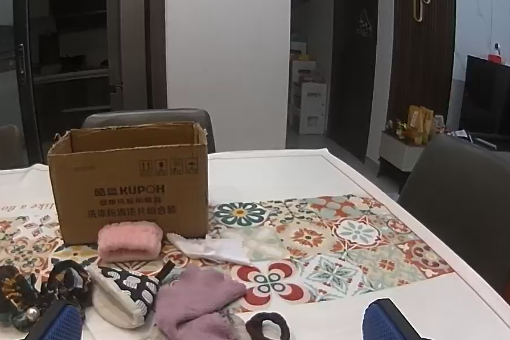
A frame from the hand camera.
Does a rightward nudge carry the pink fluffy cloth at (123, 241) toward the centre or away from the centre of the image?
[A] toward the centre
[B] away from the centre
A
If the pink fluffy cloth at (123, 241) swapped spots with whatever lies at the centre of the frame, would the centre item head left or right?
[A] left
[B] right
A
